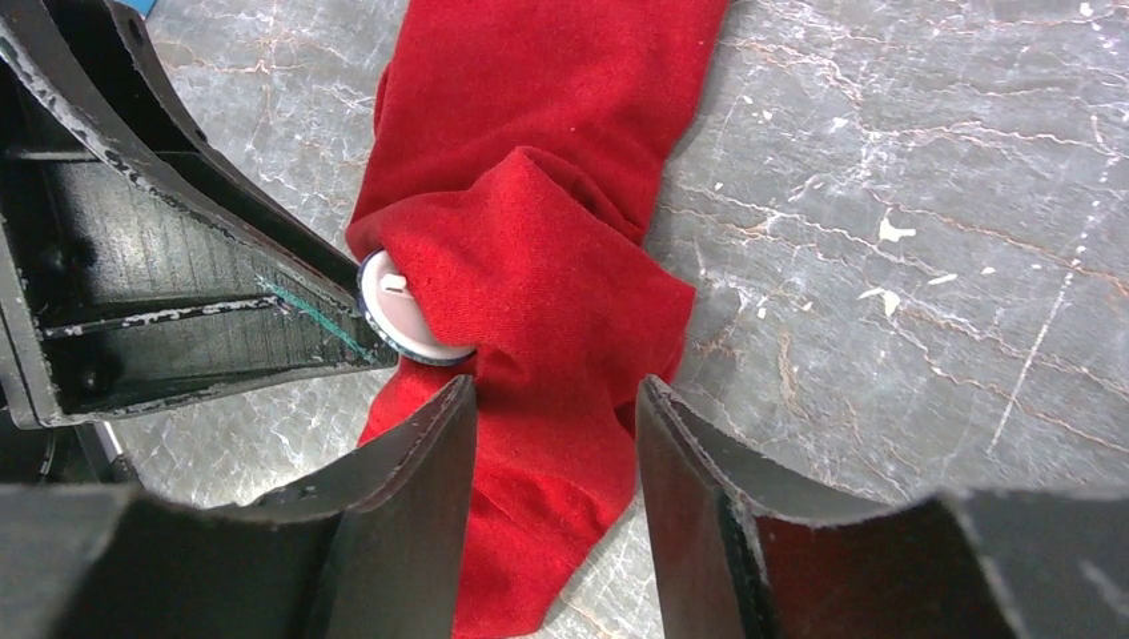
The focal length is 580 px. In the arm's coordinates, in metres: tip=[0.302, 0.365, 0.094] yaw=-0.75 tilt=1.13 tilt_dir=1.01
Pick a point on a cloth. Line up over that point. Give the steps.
Cloth: at (538, 92)
Where the gripper would land: (555, 386)
Gap right in the image: about -0.025 m
Gap up in the image: about 0.118 m
Image right, in the arm's axes = (cos(yaw), sin(yaw)) = (cos(-0.75), sin(-0.75)) = (0.732, -0.682)
Image up, in the arm's axes = (-sin(yaw), cos(yaw)) = (0.682, 0.732)
Move = gap right * image right + gap up * image up = -0.025 * (0.732, -0.682) + 0.118 * (0.682, 0.732) = (0.062, 0.103) m
New position = tip + move = (0.302, 0.365) + (0.062, 0.103) = (0.364, 0.468) m
Distance to move = sqrt(0.062^2 + 0.103^2) = 0.120 m
Lined up before the move (within 0.02 m)? 0.120 >= 0.02, so no
